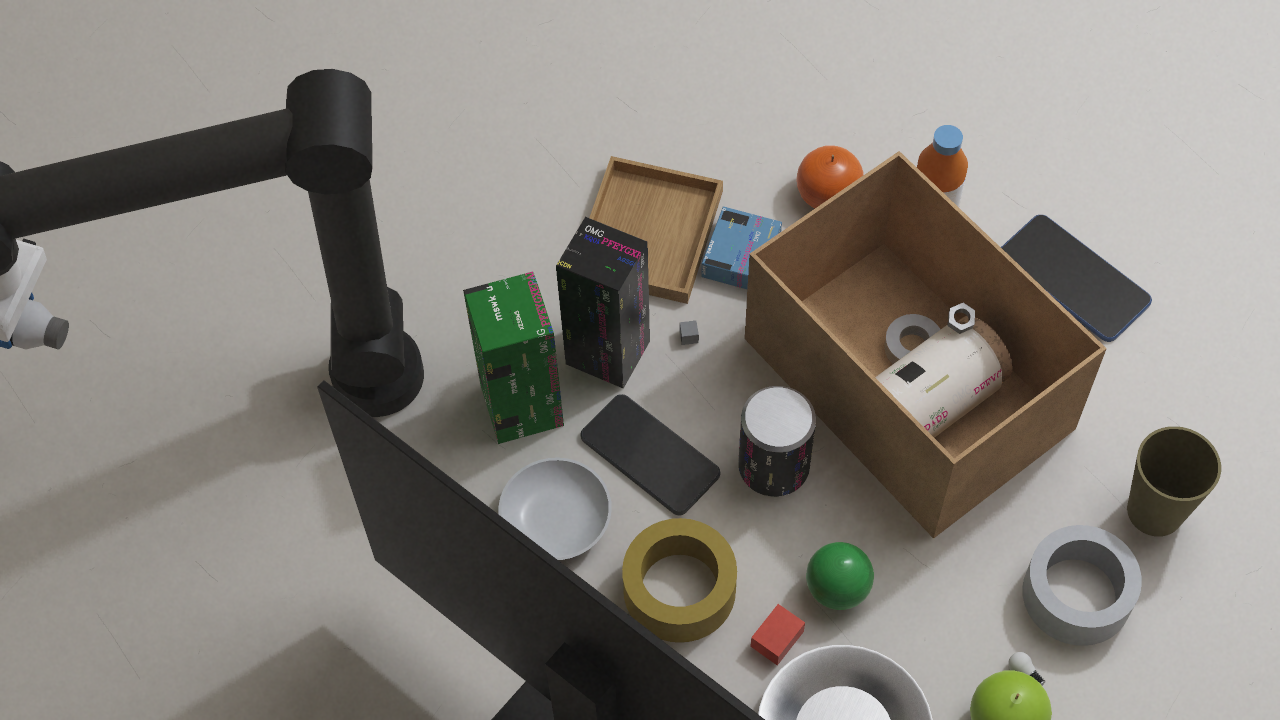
depth reading for the box at [736, 245] (feet): 7.0
the bottle at [39, 328] depth (feet): 6.3
farther object (the can at [776, 440] | point [646, 36]): point [646, 36]
point [1070, 335] camera depth (feet): 6.4
